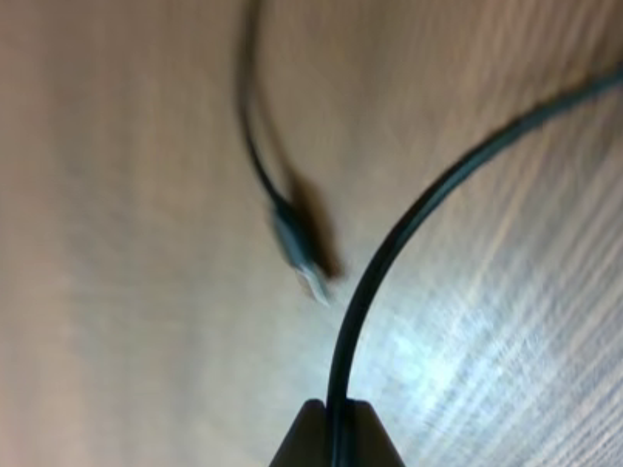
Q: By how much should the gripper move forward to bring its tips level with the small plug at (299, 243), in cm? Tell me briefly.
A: To be level with the small plug at (299, 243), the gripper must still advance 7.2 cm.
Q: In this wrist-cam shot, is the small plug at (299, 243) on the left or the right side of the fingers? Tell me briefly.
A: The lateral correction needed for the small plug at (299, 243) is to the left.
